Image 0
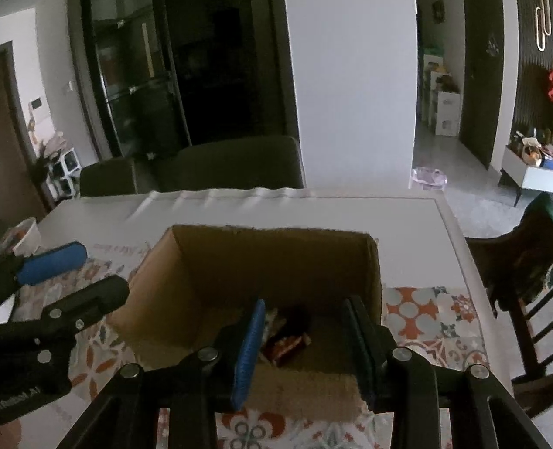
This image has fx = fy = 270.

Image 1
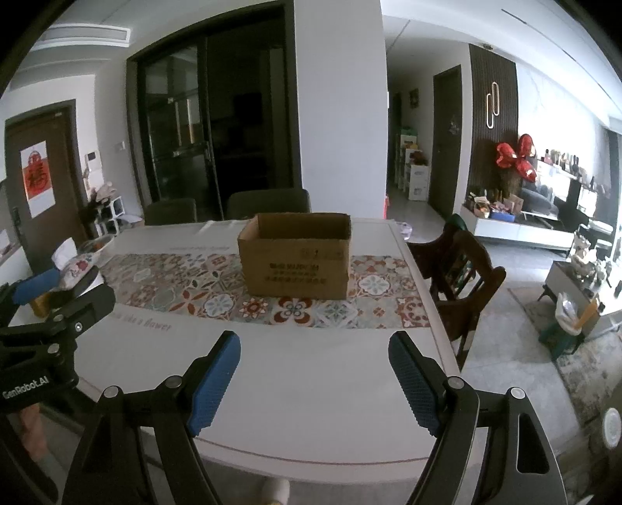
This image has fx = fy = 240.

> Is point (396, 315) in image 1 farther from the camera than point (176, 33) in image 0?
no
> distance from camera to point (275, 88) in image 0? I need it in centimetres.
131 centimeters
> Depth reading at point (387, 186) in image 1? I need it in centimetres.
408 centimeters
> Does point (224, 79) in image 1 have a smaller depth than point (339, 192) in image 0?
no
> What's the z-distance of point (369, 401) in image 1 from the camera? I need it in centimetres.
32 centimeters
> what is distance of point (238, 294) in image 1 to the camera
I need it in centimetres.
56 centimeters
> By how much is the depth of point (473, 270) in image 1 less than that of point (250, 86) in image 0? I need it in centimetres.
79 centimeters
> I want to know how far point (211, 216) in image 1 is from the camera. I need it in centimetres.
195 centimeters
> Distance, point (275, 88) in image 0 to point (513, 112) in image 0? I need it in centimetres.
194 centimeters
